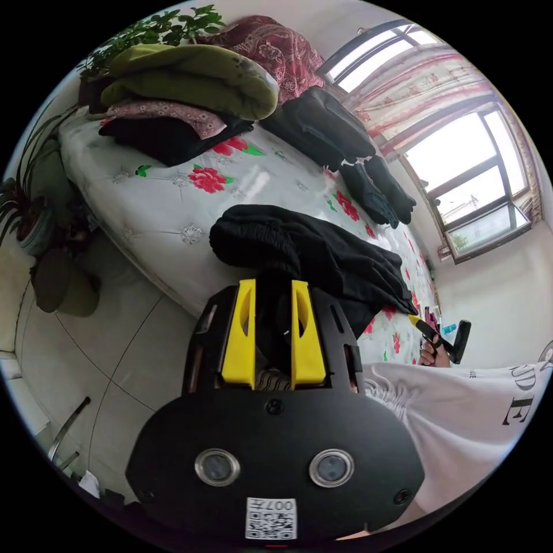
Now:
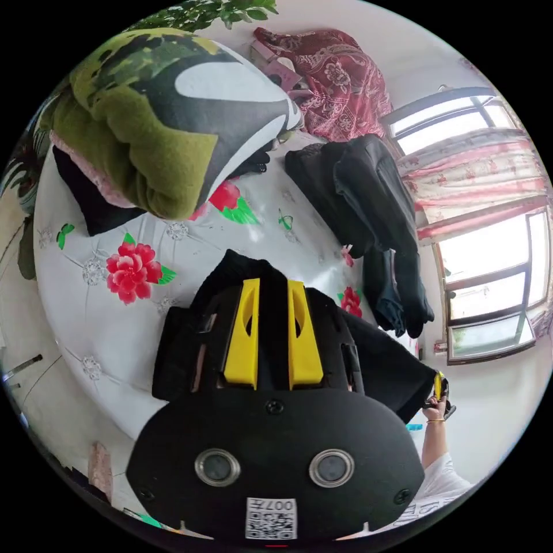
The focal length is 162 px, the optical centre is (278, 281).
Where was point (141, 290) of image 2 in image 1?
[218, 186]
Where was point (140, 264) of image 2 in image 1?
[211, 176]
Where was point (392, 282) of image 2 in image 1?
[369, 181]
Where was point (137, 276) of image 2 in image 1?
[212, 181]
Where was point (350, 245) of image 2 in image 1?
[327, 165]
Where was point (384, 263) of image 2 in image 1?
[357, 171]
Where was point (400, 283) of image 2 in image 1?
[375, 178]
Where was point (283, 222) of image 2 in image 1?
[277, 154]
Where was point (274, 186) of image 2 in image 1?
[262, 136]
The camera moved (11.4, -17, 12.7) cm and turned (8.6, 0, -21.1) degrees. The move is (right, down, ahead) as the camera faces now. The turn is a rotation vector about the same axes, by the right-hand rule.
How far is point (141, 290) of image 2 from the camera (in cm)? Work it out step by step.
Same point in image 1: (218, 186)
Lens distortion: too large to triangulate
Depth by eye ≈ 15.1 cm
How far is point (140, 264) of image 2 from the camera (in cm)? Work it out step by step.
Same point in image 1: (211, 176)
Lens distortion: too large to triangulate
Depth by eye ≈ 15.4 cm
